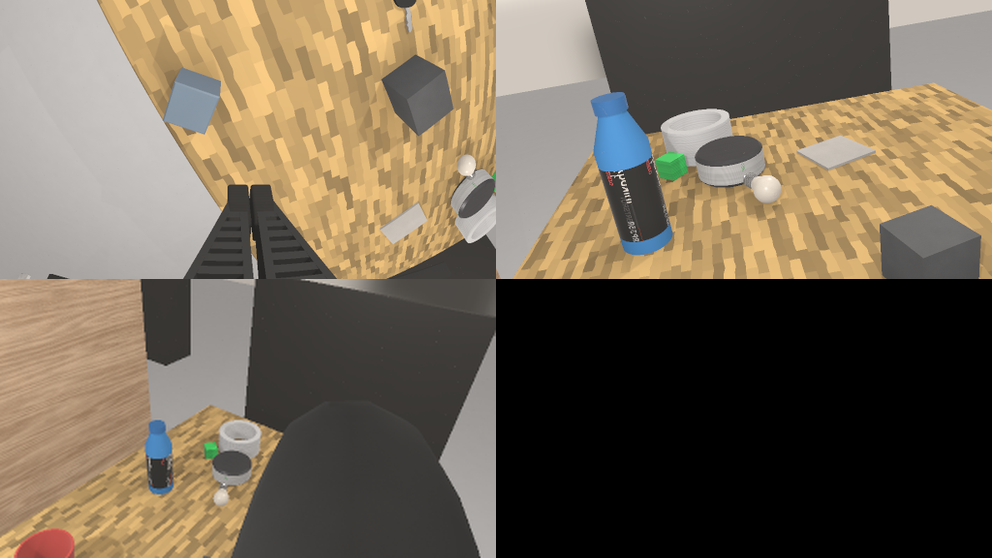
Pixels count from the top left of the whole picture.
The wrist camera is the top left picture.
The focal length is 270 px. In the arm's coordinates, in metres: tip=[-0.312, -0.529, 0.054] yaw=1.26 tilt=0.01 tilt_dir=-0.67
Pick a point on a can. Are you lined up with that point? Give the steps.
Can: pixel (472, 194)
Where the gripper would land: (237, 75)
Gap right in the image ≈ 0.362 m
Gap up in the image ≈ -0.153 m
Image right, in the arm's axes = (cos(yaw), sin(yaw)) = (cos(1.26), sin(1.26)) = (0.306, 0.952)
Image up, in the arm's axes = (-sin(yaw), cos(yaw)) = (-0.952, 0.306)
Move = gap right · image right + gap up · image up = 0.362 · (0.306, 0.952) + (-0.153) · (-0.952, 0.306) = (0.256, 0.298) m
Goal = tip + move = (-0.312, -0.529) + (0.256, 0.298) = (-0.056, -0.231) m
Distance to move = √(0.256² + 0.298²) = 0.393 m
Lined up (within 0.02 m)? 0.393 ≥ 0.02, so no
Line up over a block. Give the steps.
Block: pixel (192, 101)
Where the gripper would land: (237, 75)
Gap right in the image ≈ -0.035 m
Gap up in the image ≈ -0.008 m
Image right, in the arm's axes = (cos(yaw), sin(yaw)) = (cos(1.26), sin(1.26)) = (0.306, 0.952)
Image up, in the arm's axes = (-sin(yaw), cos(yaw)) = (-0.952, 0.306)
Move = gap right · image right + gap up · image up = -0.035 · (0.306, 0.952) + (-0.008) · (-0.952, 0.306) = (-0.003, -0.036) m
Goal = tip + move = (-0.312, -0.529) + (-0.003, -0.036) = (-0.315, -0.565) m
Distance to move = √((-0.003)² + (-0.036)²) = 0.036 m
Lined up already (within 0.02 m)? 0.036 ≥ 0.02, so no
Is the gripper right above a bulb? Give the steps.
Bulb: pixel (467, 167)
Where the gripper would land: (237, 75)
Gap right in the image ≈ 0.318 m
Gap up in the image ≈ -0.103 m
Image right, in the arm's axes = (cos(yaw), sin(yaw)) = (cos(1.26), sin(1.26)) = (0.306, 0.952)
Image up, in the arm's axes = (-sin(yaw), cos(yaw)) = (-0.952, 0.306)
Move = gap right · image right + gap up · image up = 0.318 · (0.306, 0.952) + (-0.103) · (-0.952, 0.306) = (0.195, 0.271) m
Goal = tip + move = (-0.312, -0.529) + (0.195, 0.271) = (-0.117, -0.258) m
Distance to move = √(0.195² + 0.271²) = 0.334 m
Lined up (within 0.02 m)? 0.334 ≥ 0.02, so no
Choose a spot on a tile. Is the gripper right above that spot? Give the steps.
Tile: pixel (404, 223)
Where the gripper would land: (237, 75)
Gap right in the image ≈ 0.271 m
Gap up in the image ≈ -0.227 m
Image right, in the arm's axes = (cos(yaw), sin(yaw)) = (cos(1.26), sin(1.26)) = (0.306, 0.952)
Image up, in the arm's axes = (-sin(yaw), cos(yaw)) = (-0.952, 0.306)
Move = gap right · image right + gap up · image up = 0.271 · (0.306, 0.952) + (-0.227) · (-0.952, 0.306) = (0.299, 0.189) m
Goal = tip + move = (-0.312, -0.529) + (0.299, 0.189) = (-0.013, -0.340) m
Distance to move = √(0.299² + 0.189²) = 0.354 m
Lined up (within 0.02 m)? 0.354 ≥ 0.02, so no
